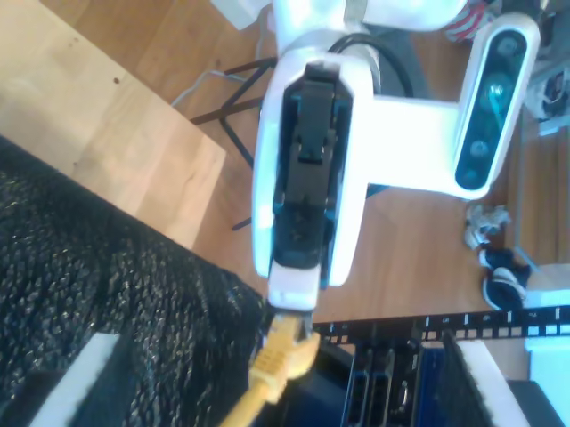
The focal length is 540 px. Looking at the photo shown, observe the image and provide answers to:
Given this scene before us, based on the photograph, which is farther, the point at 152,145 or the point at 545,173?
the point at 545,173

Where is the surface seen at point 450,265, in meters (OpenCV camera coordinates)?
(0.877, 0.299, 3.011)

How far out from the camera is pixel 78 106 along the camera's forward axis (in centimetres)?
62.1

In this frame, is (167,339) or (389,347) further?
(389,347)

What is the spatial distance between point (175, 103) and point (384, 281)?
1.291 m

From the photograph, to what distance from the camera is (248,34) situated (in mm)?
2082

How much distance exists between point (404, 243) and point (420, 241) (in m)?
0.161

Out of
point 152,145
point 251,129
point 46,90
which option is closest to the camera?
point 46,90

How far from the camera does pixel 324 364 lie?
77.8 centimetres

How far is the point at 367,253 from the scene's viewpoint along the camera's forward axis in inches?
96.74

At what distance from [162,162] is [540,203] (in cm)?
320.5

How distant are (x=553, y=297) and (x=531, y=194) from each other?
26.18 inches

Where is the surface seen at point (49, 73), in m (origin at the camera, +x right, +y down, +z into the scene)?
(-0.266, -0.152, 0.600)

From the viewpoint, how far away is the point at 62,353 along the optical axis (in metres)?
0.480

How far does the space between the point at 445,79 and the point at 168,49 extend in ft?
6.540

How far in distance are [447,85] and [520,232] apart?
98.9 cm

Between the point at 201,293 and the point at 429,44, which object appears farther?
the point at 429,44

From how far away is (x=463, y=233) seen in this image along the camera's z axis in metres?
3.198

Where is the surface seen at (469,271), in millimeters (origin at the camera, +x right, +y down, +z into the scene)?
(1034, 350, 3163)

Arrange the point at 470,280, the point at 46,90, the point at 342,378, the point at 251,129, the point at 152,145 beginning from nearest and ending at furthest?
the point at 46,90 < the point at 152,145 < the point at 342,378 < the point at 251,129 < the point at 470,280

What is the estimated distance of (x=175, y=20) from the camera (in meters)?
1.826

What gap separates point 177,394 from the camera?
55.7 centimetres

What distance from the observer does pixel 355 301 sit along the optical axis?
7.678 ft
